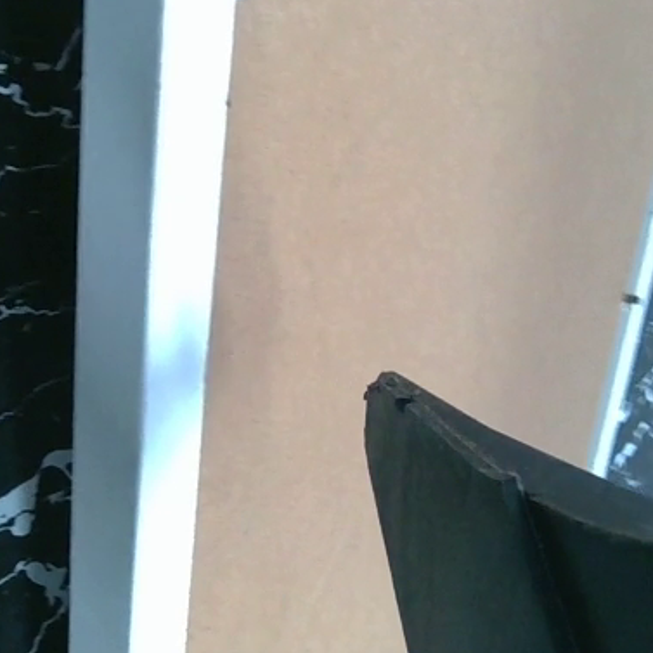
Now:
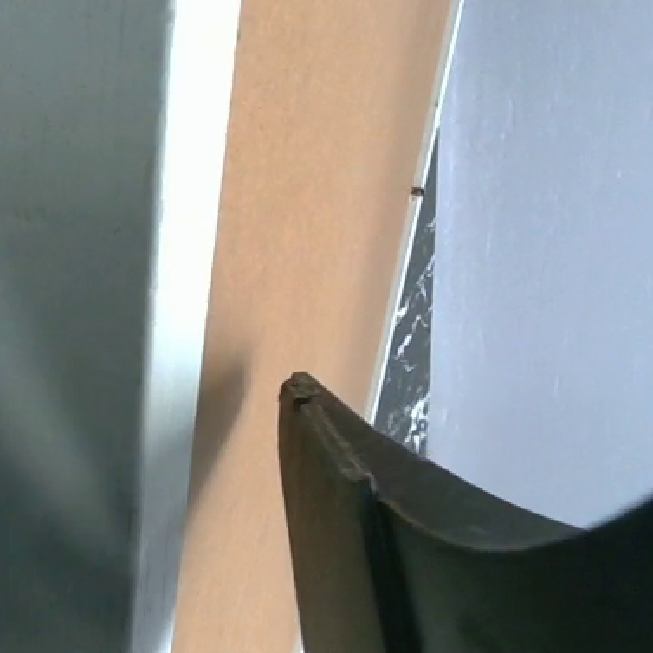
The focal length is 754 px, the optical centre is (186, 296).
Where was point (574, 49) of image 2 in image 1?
out of view
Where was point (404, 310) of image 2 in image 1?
[625, 416]
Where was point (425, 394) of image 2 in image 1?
out of view
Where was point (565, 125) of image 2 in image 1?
out of view
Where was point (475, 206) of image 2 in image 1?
out of view
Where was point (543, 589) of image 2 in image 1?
on the gripper
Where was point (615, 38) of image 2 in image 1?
out of view
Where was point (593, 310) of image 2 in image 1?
out of view
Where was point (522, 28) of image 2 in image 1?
out of view
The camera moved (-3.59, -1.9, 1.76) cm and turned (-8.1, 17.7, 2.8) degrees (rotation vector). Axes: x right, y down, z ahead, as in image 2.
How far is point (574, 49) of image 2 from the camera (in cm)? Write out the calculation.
Match in image 1: out of view, so can't triangulate
Estimated depth ≈ 54.3 cm
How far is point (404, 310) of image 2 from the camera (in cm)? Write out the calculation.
Match in image 1: (625, 416)
Lens distortion: small
Without the rotation = (625, 416) rotated by (8.1, -17.7, -2.8) degrees = (353, 287)
Shift in x = 353 − 404 = -51 px
Pixels from centre = 353 − 186 = 167 px
Depth = (focal length × move right − pixels from centre × move ahead) ÷ shift = (754 × (-3.59) − 167 × 1.76) ÷ (-51) = (-2706.86 − 293.92) ÷ (-51) = -3000.78 ÷ (-51) = 58.8 cm
